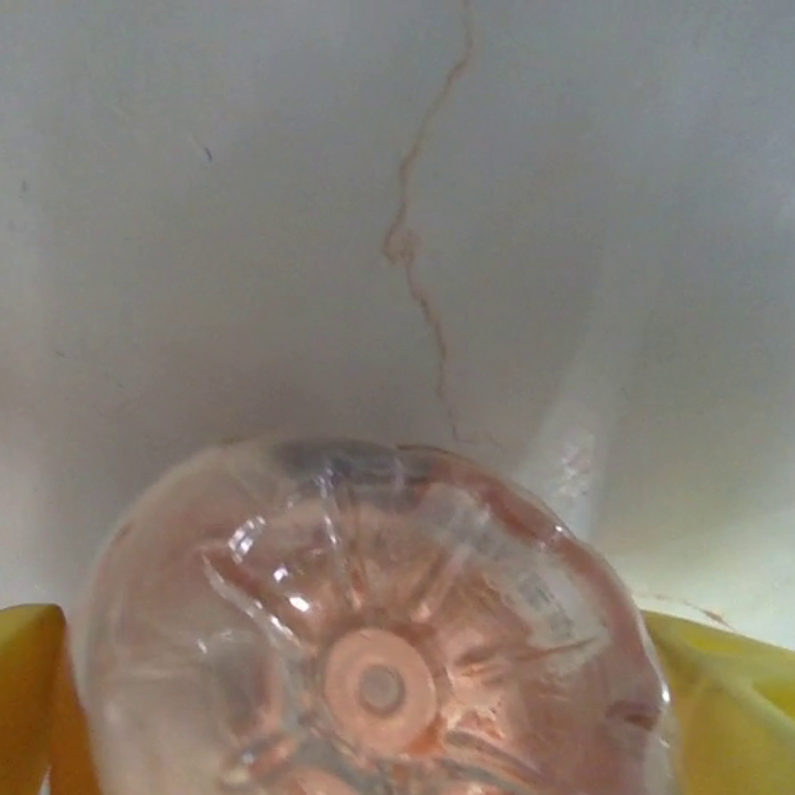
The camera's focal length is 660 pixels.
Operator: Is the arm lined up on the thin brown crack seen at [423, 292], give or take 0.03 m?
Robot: No
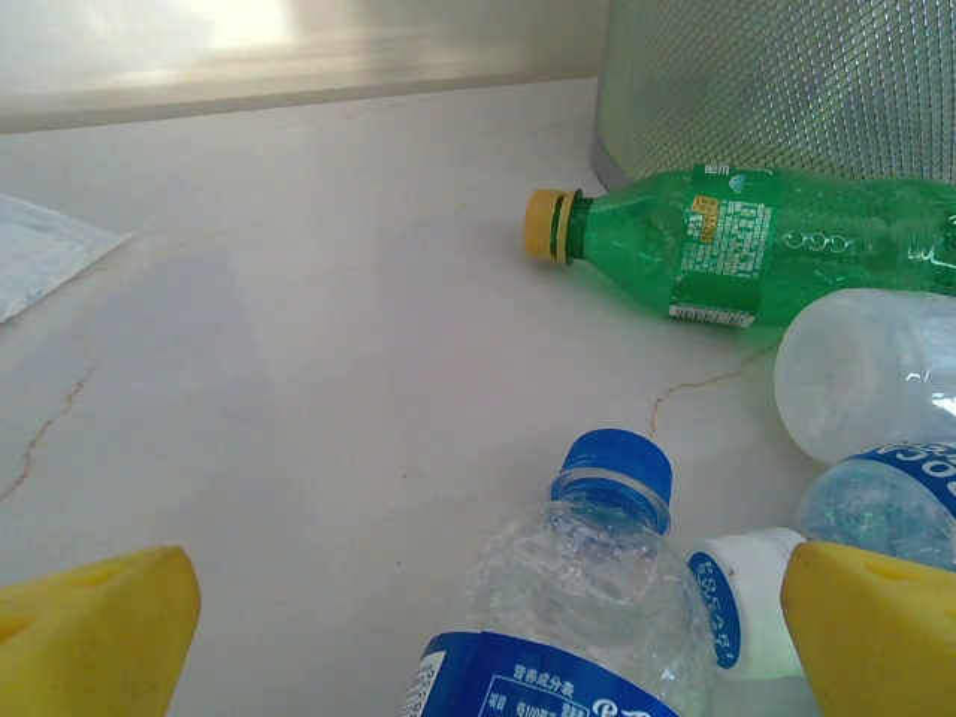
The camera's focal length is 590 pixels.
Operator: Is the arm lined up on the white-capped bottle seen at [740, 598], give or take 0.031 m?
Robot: No
